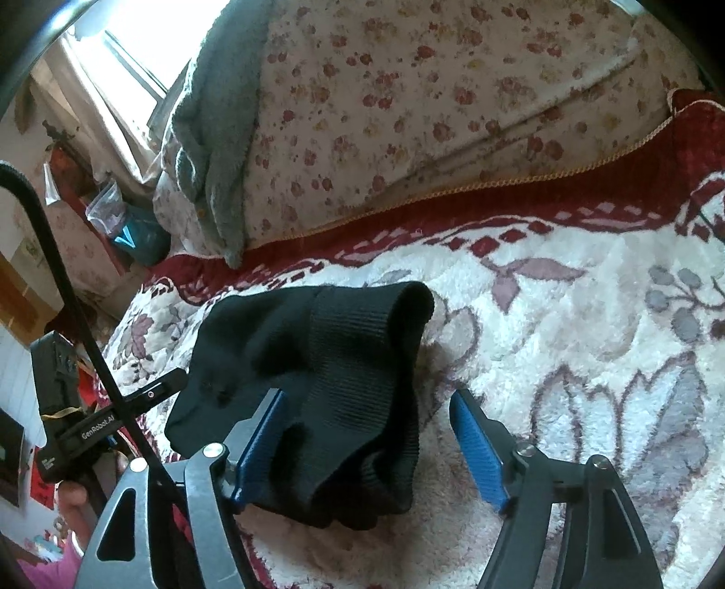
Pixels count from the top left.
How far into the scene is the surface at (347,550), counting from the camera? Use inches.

Approximately 4.7 in

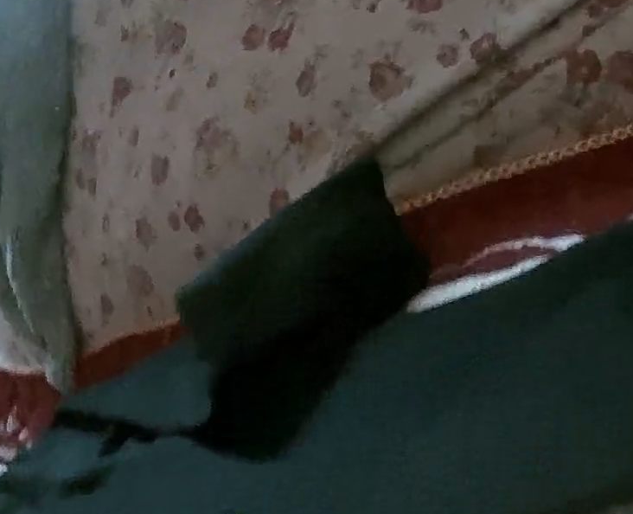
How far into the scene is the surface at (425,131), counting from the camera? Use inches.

Approximately 12.6 in

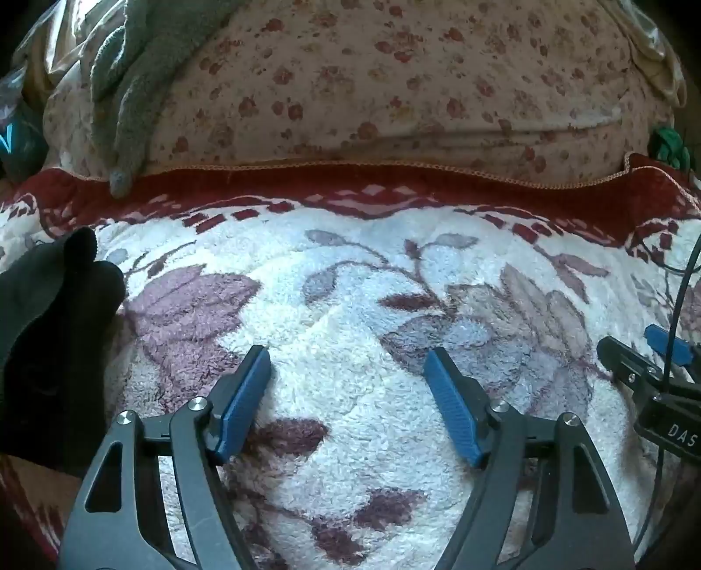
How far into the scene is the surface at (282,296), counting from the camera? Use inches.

Approximately 5.7 in

